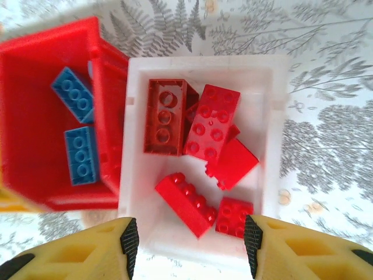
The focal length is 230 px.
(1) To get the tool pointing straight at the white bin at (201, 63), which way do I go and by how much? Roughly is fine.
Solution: right: 9 mm / up: 52 mm
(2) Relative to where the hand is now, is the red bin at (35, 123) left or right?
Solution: left
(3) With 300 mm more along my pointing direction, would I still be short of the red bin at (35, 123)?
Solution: no
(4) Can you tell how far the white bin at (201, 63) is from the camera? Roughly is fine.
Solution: 169 mm
